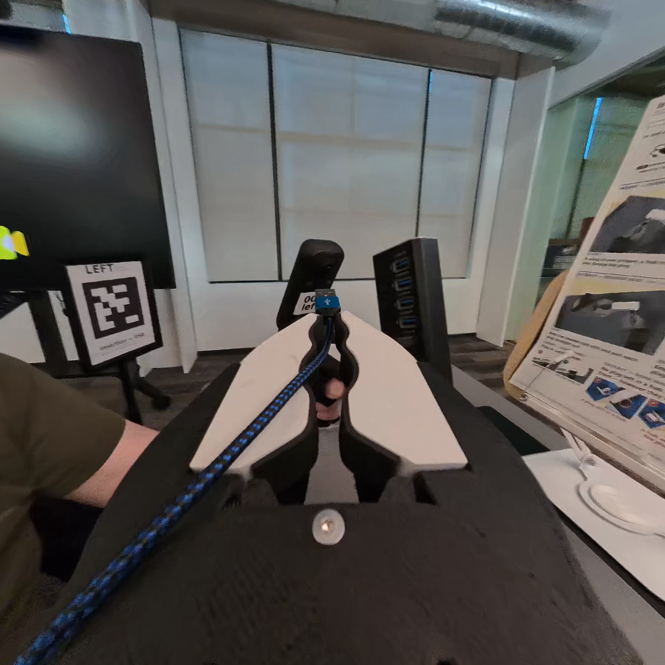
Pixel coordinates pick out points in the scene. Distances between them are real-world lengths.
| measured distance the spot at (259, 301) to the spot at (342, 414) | 293.8 cm |
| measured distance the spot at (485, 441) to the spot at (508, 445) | 0.5 cm |
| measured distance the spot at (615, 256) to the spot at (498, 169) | 348.7 cm |
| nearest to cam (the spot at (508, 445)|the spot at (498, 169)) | the spot at (508, 445) |
